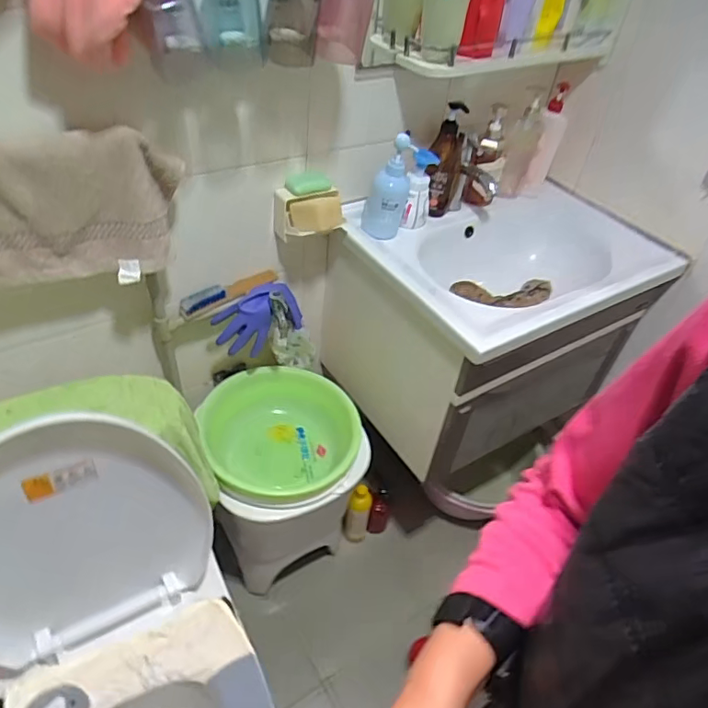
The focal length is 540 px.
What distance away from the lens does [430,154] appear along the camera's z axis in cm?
111.8

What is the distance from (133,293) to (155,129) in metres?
0.285

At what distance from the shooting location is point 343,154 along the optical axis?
3.567 ft

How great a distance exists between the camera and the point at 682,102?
1.122 metres

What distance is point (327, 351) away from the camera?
1.492 m

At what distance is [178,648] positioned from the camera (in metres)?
0.888

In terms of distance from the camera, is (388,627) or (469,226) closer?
(469,226)

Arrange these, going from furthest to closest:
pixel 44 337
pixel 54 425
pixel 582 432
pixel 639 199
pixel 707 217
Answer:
1. pixel 639 199
2. pixel 707 217
3. pixel 44 337
4. pixel 54 425
5. pixel 582 432

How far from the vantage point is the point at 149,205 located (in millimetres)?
855

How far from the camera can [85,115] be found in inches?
31.33

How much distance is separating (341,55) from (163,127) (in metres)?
0.309

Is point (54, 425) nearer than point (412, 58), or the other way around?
point (54, 425)

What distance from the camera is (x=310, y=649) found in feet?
4.309

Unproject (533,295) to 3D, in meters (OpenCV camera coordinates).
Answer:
(0.409, -0.133, 1.229)

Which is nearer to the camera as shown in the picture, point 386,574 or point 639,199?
point 639,199

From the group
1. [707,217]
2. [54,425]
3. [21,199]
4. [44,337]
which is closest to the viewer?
[54,425]

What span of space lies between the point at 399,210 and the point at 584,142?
0.473m

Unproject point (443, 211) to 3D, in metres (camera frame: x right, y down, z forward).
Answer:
(0.201, -0.318, 1.209)

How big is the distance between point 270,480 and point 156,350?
1.216 feet

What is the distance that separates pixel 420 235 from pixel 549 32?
17.52 inches

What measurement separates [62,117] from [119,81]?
0.110 m

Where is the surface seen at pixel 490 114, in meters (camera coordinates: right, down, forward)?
(0.288, -0.506, 1.141)

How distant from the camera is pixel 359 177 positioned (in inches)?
46.77
